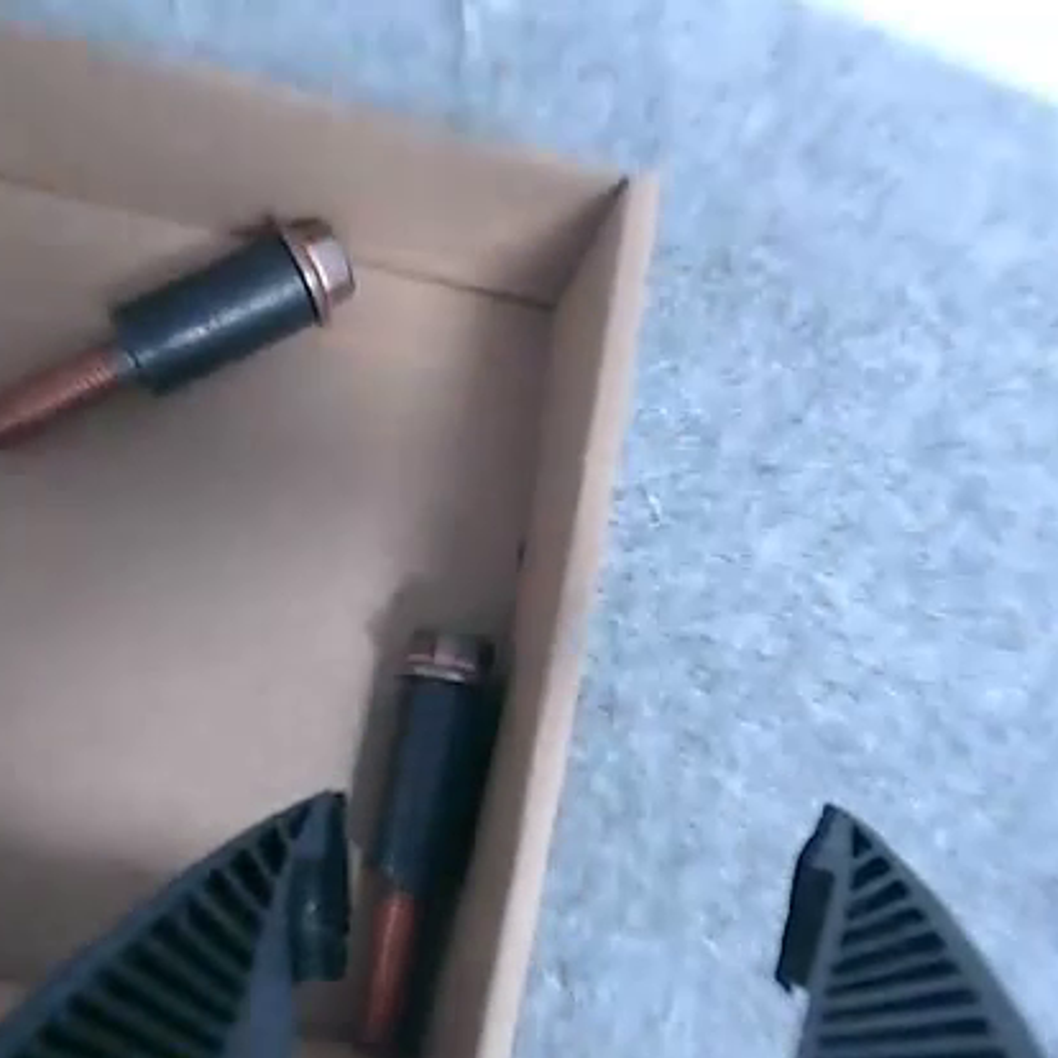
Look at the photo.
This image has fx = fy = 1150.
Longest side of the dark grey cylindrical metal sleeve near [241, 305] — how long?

0.034m

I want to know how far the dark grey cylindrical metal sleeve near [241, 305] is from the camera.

0.206m

